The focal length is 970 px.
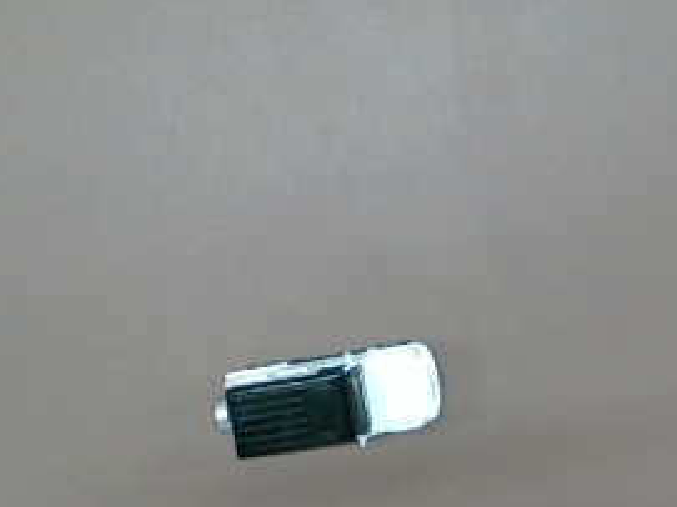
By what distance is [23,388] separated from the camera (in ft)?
1.988

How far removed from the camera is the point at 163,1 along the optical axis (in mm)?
592

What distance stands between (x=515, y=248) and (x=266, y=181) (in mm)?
155

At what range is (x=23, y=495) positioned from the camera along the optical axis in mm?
608

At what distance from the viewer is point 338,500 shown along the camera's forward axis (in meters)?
0.596

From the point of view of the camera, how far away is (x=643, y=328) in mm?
579

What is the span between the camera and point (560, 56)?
0.577m

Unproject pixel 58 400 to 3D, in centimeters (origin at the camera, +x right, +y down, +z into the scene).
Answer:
(-17.3, 9.2, 60.5)

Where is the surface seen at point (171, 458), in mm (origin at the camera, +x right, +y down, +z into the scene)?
(-104, 129, 602)

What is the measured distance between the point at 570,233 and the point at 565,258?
0.015 m

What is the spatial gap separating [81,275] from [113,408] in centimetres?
8.4

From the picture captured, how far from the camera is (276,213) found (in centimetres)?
59.2

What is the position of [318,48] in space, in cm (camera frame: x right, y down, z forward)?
(-1.1, -11.8, 58.6)

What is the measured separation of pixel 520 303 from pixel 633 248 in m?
0.075

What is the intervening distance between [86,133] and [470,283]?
0.809 feet

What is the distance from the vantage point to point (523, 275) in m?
0.583

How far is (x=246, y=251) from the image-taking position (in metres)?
0.594

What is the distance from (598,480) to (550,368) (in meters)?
0.078
